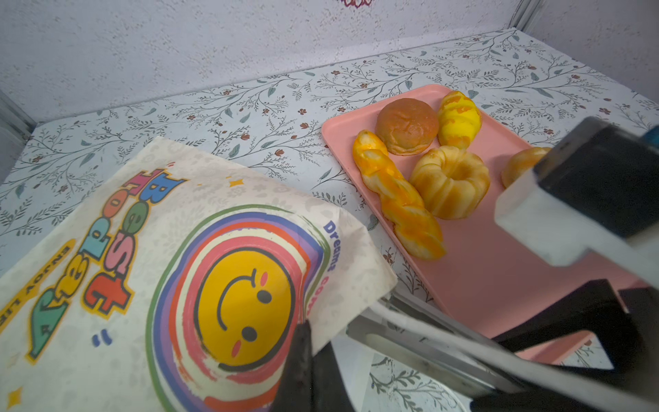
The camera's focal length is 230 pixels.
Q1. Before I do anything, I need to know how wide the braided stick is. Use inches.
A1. 1.9

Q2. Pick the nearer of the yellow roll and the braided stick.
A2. braided stick

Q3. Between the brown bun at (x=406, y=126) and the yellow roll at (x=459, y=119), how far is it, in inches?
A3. 3.5

